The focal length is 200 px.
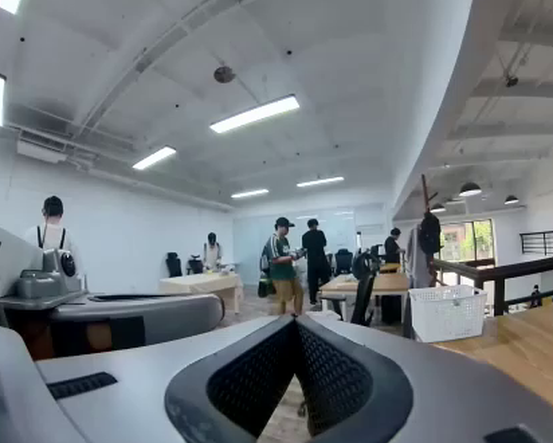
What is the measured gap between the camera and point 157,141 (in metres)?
3.835

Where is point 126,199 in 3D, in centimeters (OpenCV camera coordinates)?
(-336.3, -46.7, 401.1)

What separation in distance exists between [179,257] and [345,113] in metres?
5.105

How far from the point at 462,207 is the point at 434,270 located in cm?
618.0

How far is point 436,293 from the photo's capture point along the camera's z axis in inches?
33.90

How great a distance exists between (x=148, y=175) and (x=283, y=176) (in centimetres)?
370.0

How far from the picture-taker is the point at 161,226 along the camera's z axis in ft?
15.551

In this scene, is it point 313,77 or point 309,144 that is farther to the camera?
point 309,144

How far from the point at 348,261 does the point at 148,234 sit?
4969 mm

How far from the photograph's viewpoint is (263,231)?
598.9 centimetres

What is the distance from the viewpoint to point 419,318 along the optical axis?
2.563 feet

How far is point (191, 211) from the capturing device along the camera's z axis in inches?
217.97

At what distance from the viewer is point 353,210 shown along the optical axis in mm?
5400

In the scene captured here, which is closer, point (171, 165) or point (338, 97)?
point (338, 97)

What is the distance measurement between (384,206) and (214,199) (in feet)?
16.030

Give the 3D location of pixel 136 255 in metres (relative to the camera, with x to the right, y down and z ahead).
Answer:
(-3.149, 0.778, 4.079)

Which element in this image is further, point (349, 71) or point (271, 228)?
point (271, 228)

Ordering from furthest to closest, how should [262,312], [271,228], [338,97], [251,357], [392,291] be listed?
1. [271,228]
2. [262,312]
3. [338,97]
4. [392,291]
5. [251,357]

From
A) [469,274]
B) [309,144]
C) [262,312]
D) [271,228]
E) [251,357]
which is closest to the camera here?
[251,357]

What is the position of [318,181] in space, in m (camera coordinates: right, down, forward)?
(1.098, -1.036, 5.110)

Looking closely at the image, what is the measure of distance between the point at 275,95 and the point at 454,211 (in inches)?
249.15

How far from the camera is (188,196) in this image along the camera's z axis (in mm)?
4976

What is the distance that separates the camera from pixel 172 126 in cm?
342.2
